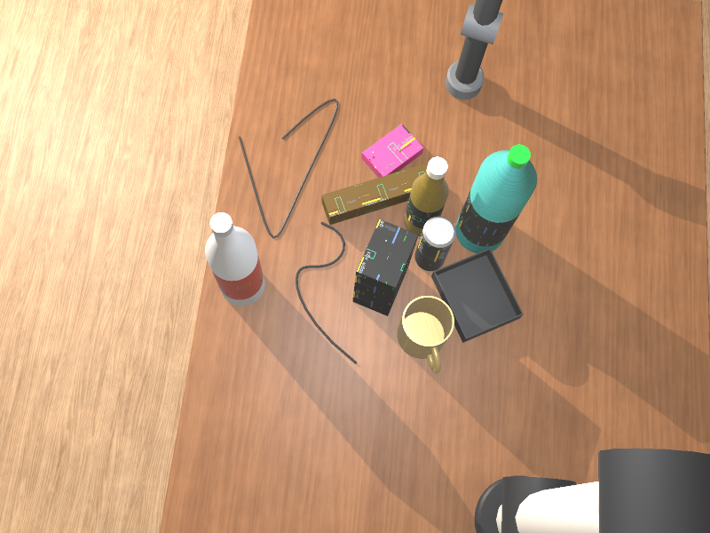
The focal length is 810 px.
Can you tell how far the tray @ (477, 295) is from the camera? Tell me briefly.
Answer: I'd estimate 1.40 m.
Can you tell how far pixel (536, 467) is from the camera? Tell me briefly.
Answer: I'd estimate 1.32 m.
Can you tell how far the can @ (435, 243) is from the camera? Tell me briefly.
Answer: I'd estimate 1.29 m.
